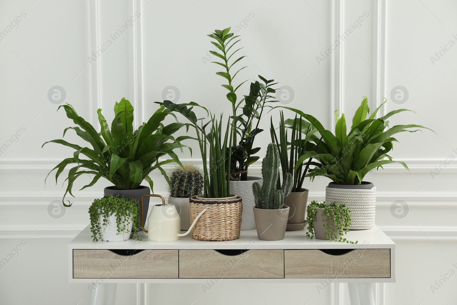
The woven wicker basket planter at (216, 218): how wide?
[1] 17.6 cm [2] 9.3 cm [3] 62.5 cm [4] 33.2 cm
1
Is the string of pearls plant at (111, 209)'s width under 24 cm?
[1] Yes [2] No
1
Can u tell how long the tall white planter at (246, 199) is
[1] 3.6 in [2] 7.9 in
2
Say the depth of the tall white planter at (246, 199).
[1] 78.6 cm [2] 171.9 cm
2
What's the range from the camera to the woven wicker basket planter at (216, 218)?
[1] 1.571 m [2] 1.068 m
1
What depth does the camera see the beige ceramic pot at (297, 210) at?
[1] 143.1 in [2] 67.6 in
2
